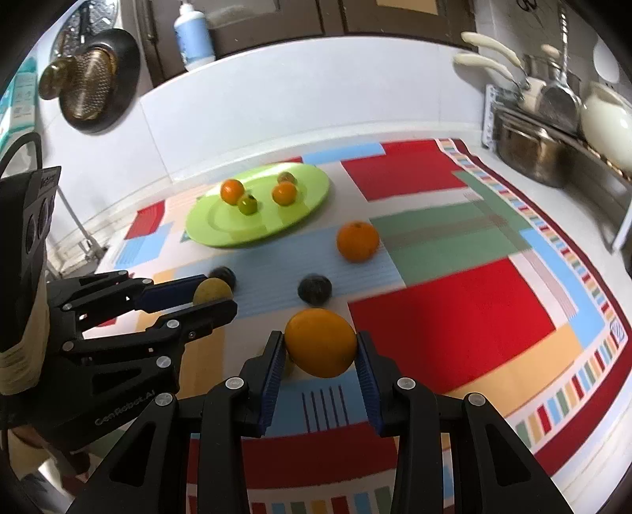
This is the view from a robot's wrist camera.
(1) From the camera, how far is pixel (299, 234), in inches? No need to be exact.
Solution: I'd say 11 inches.
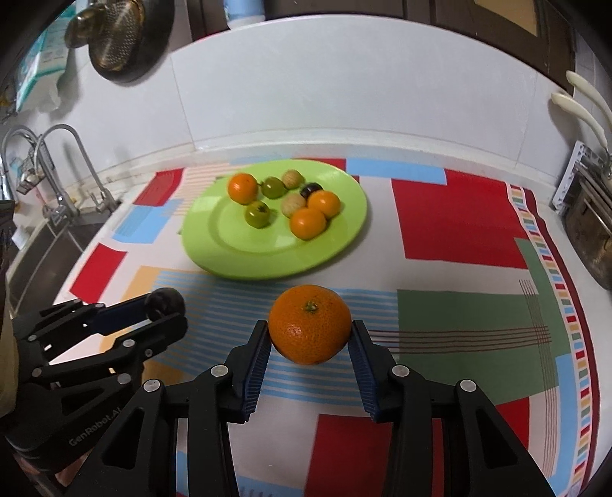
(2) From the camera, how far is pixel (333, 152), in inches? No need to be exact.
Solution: I'd say 13 inches.
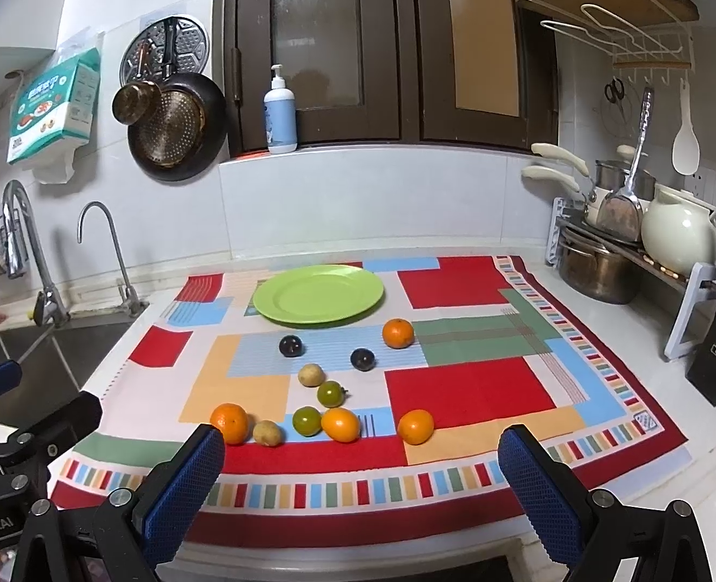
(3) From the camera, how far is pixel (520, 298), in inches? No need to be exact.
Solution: I'd say 22 inches.
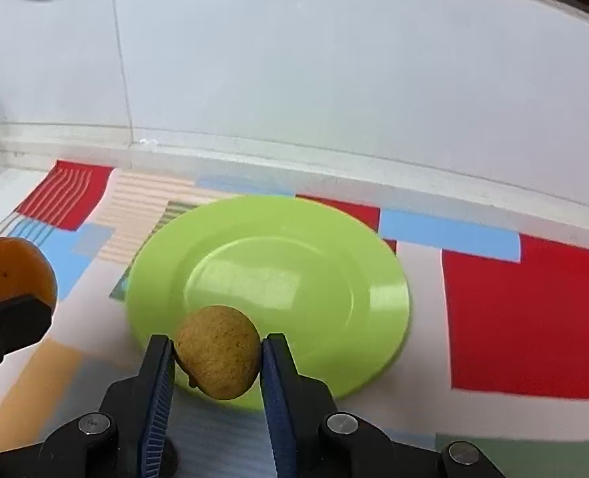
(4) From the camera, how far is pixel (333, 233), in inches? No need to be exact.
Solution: I'd say 15 inches.
